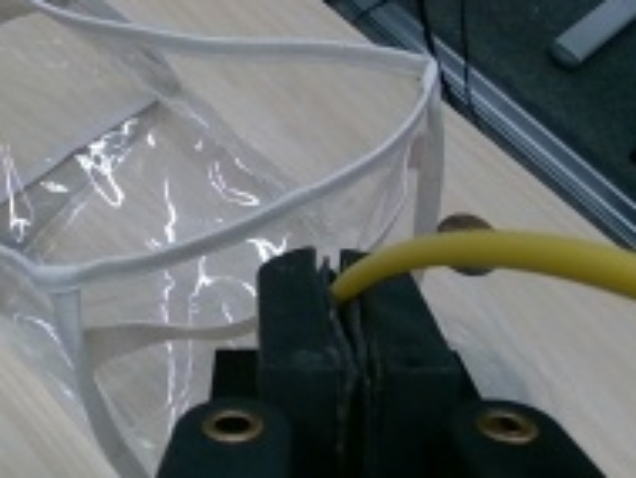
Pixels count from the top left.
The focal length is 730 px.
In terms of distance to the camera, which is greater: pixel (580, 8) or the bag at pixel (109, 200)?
pixel (580, 8)
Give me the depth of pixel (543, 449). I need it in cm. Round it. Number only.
7
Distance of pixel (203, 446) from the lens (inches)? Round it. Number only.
3
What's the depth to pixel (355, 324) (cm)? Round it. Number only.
9
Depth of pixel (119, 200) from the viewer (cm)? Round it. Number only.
49
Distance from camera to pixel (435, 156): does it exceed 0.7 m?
no
